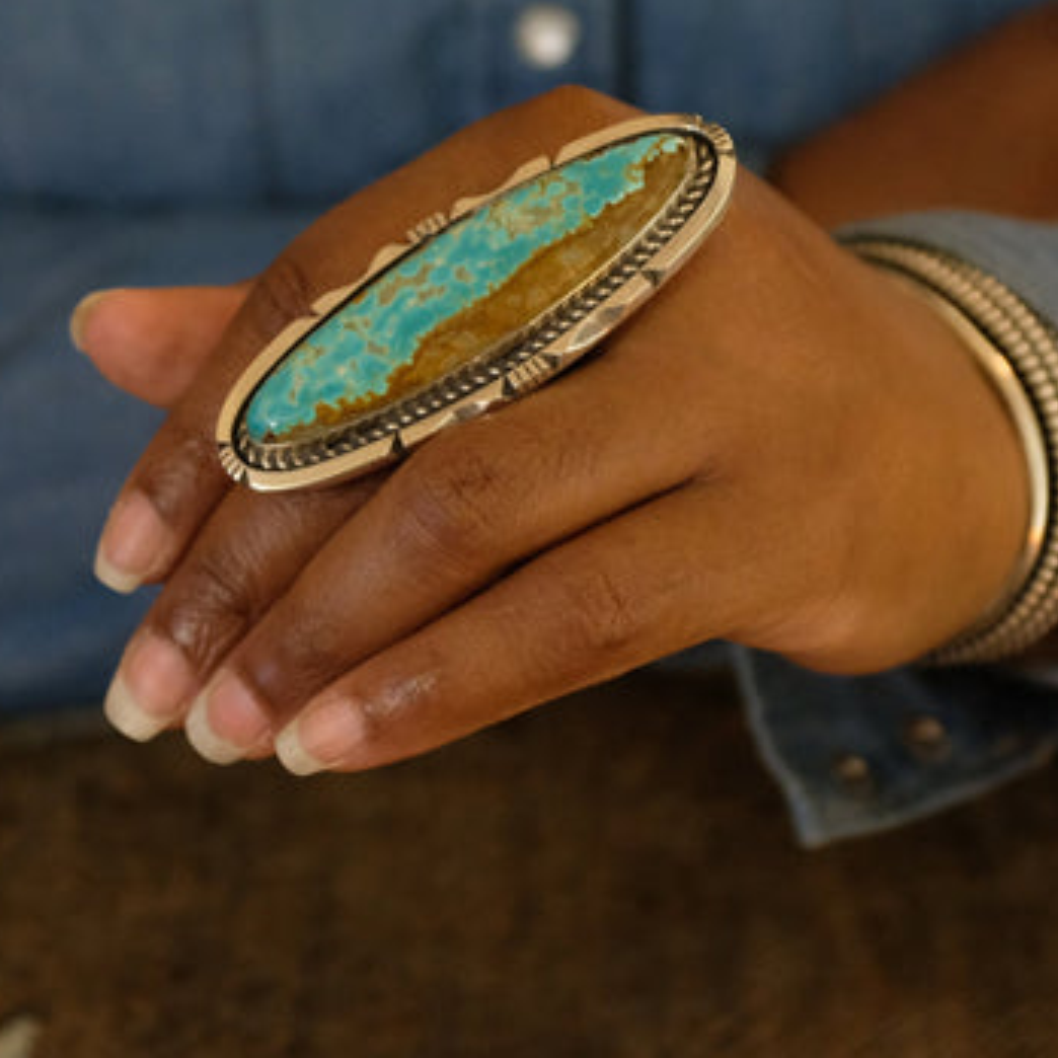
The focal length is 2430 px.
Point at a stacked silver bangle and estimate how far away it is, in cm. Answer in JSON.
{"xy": [1044, 445], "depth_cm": 37.2}
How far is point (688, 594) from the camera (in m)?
0.32
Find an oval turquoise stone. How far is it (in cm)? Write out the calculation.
Position in the image: (469, 287)
Opposite edges: (247, 433), (691, 144)
Span in pixels = sqrt((691 - 247)^2 + (433 - 144)^2) = 530 px
True span: about 7.1 cm
Depth = focal length * true span / span in pixels = 2430 * 7.1 / 530 = 32.6 cm
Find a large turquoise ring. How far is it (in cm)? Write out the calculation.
Position in the image: (478, 305)
Opposite edges: (223, 463), (728, 141)
Span in pixels = sqrt((728 - 223)^2 + (463 - 141)^2) = 599 px
True span: about 8.0 cm
Depth = focal length * true span / span in pixels = 2430 * 8.0 / 599 = 32.5 cm
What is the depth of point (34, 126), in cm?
56.9
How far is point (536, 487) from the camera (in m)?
0.32
